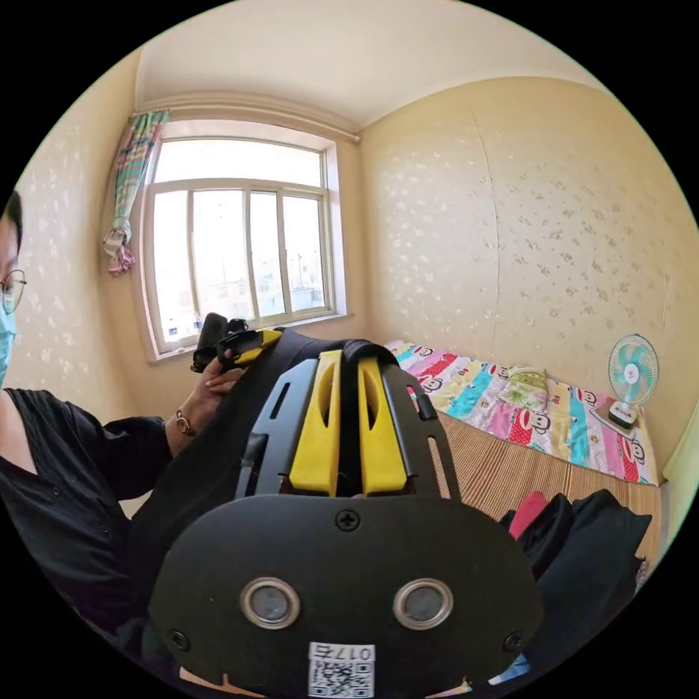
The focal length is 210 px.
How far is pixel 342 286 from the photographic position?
1945 mm

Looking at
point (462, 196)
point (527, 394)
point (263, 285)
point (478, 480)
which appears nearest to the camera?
point (478, 480)

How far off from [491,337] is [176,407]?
7.652ft

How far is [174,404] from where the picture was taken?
1.23 metres

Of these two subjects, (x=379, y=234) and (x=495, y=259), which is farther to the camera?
(x=379, y=234)

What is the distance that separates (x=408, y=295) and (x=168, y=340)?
6.411 ft

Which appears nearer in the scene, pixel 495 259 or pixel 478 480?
pixel 478 480

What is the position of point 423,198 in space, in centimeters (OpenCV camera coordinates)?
(58.7, -119.9, 136.3)

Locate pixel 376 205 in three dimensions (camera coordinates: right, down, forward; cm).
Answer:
(25.2, -137.1, 172.9)

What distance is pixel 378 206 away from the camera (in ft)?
5.62

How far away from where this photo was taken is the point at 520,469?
0.49 meters

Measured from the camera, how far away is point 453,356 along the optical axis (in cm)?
143.2

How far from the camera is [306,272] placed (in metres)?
1.89

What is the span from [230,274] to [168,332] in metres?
0.66

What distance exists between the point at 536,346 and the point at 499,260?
1.951 ft

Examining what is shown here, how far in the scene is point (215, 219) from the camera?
129.9 cm

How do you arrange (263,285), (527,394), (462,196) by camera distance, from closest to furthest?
(527,394), (462,196), (263,285)

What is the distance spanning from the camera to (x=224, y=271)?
1431 millimetres

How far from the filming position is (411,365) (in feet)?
4.52

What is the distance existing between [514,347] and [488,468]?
92.0cm

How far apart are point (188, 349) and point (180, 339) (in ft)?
0.45

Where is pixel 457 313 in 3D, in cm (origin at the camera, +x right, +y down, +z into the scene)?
(78.8, -26.5, 140.4)

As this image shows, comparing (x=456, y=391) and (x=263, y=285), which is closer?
(x=456, y=391)
